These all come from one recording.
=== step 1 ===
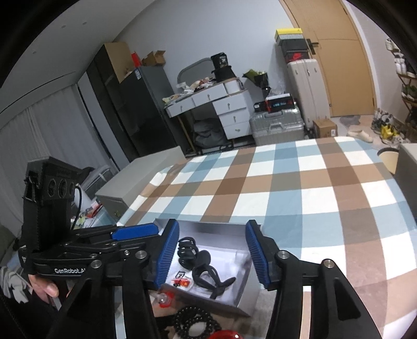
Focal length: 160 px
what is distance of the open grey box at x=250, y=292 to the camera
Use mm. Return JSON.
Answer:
{"result_mm": 127}
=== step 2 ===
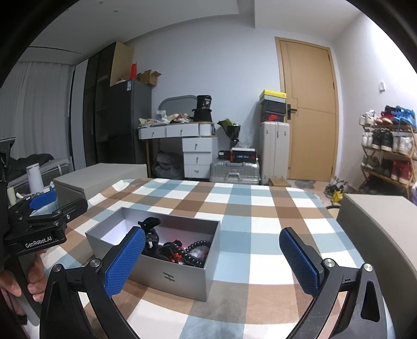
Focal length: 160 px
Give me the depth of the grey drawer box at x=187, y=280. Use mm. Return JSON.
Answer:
{"result_mm": 143}
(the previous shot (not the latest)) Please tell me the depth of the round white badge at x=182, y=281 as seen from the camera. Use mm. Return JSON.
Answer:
{"result_mm": 195}
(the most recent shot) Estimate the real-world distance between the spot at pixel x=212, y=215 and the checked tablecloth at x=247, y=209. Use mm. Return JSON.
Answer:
{"result_mm": 92}
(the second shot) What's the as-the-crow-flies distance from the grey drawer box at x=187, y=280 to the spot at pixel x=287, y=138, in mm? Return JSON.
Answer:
{"result_mm": 1622}
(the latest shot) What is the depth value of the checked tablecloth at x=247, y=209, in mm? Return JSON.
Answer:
{"result_mm": 390}
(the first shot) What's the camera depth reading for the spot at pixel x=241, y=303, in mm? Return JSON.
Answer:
{"result_mm": 108}
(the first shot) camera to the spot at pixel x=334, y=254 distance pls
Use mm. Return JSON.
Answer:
{"result_mm": 146}
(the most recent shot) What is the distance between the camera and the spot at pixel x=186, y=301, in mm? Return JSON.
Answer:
{"result_mm": 151}
